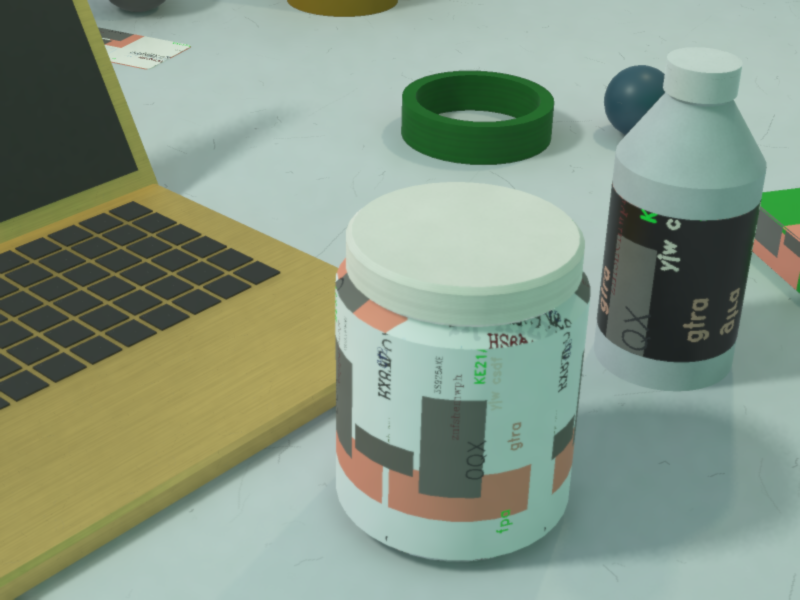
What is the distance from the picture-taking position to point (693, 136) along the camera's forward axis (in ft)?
1.748

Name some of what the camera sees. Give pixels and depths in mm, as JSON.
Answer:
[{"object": "bottle", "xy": [681, 230], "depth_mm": 541}]

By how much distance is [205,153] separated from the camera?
0.787 meters

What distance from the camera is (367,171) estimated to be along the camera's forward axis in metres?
0.770

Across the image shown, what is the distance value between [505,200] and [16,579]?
215 mm

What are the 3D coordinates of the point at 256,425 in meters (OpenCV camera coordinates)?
(-0.057, 0.050, 0.531)

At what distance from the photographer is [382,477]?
0.466 meters

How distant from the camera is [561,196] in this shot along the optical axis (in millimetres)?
747

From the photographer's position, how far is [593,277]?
0.667 meters

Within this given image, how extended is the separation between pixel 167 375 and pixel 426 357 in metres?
0.167

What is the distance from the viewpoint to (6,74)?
66.9 centimetres

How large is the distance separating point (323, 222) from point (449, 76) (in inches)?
6.93

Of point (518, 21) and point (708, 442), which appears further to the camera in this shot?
point (518, 21)

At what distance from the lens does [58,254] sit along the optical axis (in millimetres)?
648

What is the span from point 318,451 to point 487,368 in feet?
0.415

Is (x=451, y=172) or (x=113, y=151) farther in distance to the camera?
(x=451, y=172)

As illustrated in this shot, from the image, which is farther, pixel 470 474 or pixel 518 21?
pixel 518 21

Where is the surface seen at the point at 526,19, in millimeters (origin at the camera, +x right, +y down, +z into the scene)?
(96, -214, 1015)
